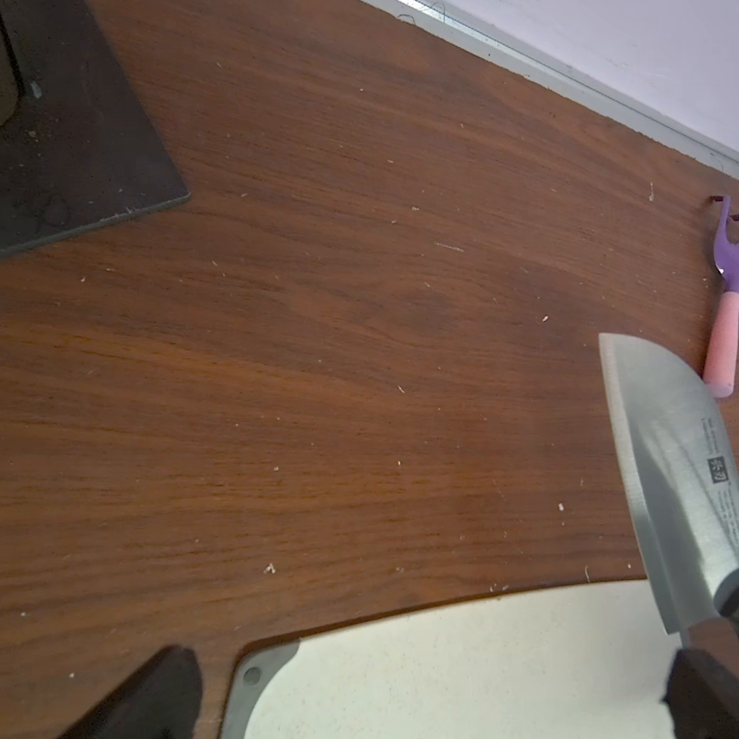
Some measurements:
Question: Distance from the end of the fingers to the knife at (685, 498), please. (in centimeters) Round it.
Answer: ~22 centimeters.

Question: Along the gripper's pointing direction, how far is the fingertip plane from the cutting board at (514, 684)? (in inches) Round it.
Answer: ~5 inches.

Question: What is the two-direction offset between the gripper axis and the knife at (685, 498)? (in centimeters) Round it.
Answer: 14 centimeters to the right and 8 centimeters down.

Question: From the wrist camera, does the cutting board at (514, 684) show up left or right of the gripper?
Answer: Right.

